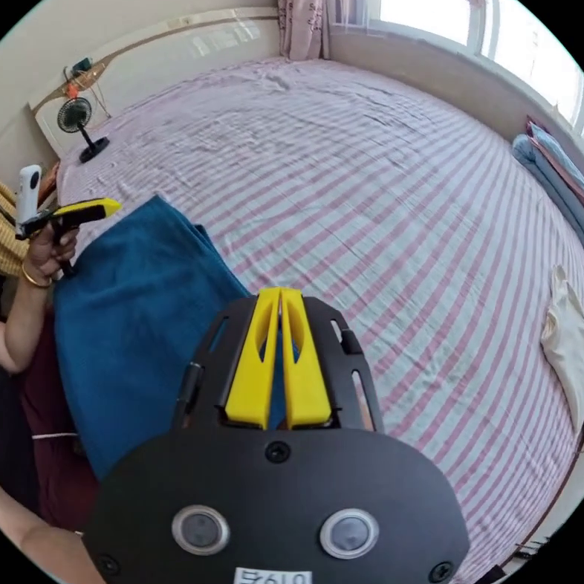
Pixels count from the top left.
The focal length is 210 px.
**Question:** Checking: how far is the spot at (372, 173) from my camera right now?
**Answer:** I'd estimate 16.3 in.

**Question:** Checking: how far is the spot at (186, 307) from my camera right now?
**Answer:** I'd estimate 11.3 in.

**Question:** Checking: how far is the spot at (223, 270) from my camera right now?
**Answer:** I'd estimate 12.0 in.

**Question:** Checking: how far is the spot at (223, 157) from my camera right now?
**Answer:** I'd estimate 18.4 in.

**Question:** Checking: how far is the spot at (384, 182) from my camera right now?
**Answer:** I'd estimate 15.9 in.

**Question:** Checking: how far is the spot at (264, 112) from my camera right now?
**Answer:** I'd estimate 22.9 in.

